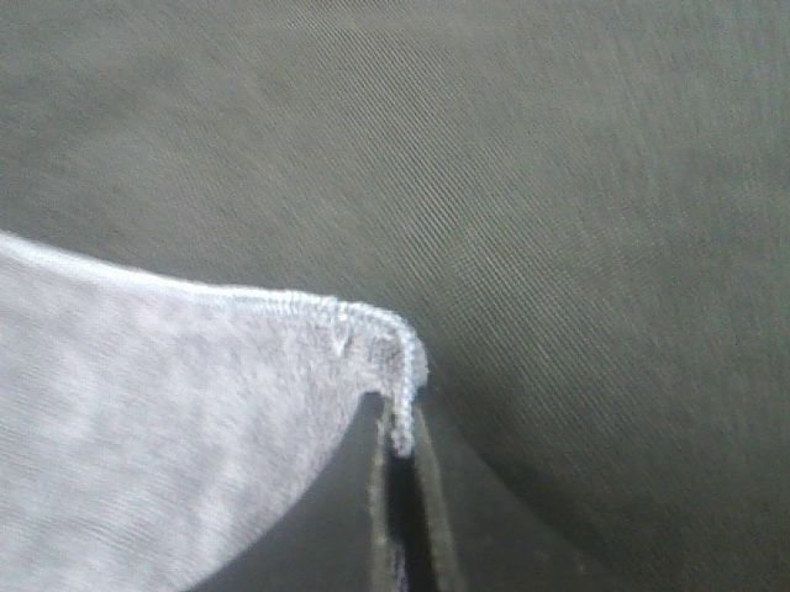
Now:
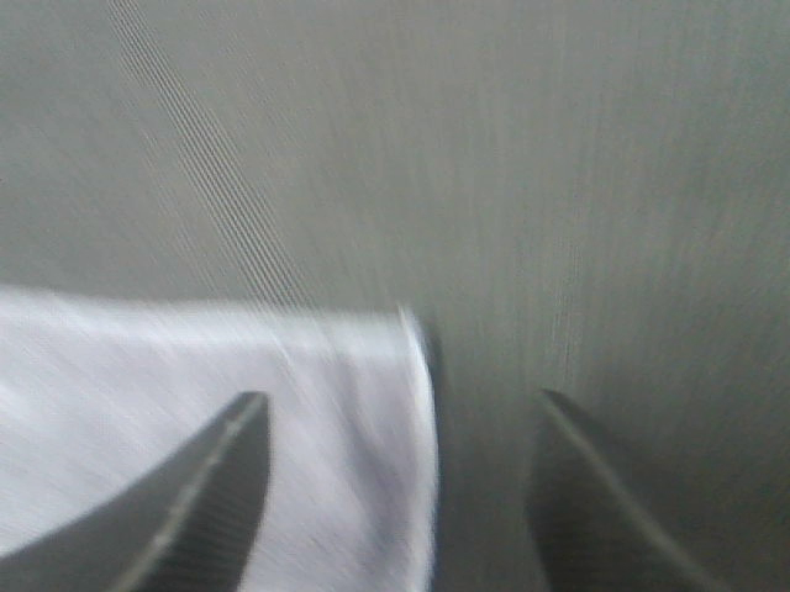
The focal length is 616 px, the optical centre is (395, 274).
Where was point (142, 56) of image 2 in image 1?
[258, 51]
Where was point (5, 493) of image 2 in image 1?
[107, 495]
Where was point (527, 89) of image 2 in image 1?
[667, 128]
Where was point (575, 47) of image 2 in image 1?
[716, 92]
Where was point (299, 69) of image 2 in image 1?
[424, 82]
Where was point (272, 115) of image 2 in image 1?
[396, 125]
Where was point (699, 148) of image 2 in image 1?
out of view
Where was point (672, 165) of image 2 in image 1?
out of view
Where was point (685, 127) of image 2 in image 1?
out of view
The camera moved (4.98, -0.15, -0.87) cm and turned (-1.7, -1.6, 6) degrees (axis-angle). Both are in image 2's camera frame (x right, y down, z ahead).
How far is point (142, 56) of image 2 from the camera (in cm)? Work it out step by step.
Same point in image 1: (258, 51)
Lens distortion: small
Without the rotation = (258, 51) rotated by (1.7, 1.6, -6) degrees = (251, 46)
Parallax in x = 251 − 142 = 109 px
Pixels from centre = 251 − 395 = -144 px
Depth = (focal length × move right − pixels from centre × move ahead) / parallax = (616 × 4.98 − (-144) × (-0.87)) / 109 = (3067.68 − 125.28) / 109 = 2942.4 / 109 = 27.0 cm
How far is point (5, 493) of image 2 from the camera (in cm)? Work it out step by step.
Same point in image 1: (107, 495)
Lens distortion: small
Without the rotation = (107, 495) rotated by (1.7, 1.6, -6) degrees = (154, 499)
Parallax in x = 154 − 5 = 149 px
Pixels from centre = 154 − 395 = -241 px
Depth = (focal length × move right − pixels from centre × move ahead) / parallax = (616 × 4.98 − (-241) × (-0.87)) / 149 = (3067.68 − 209.67) / 149 = 2858.01 / 149 = 19.2 cm
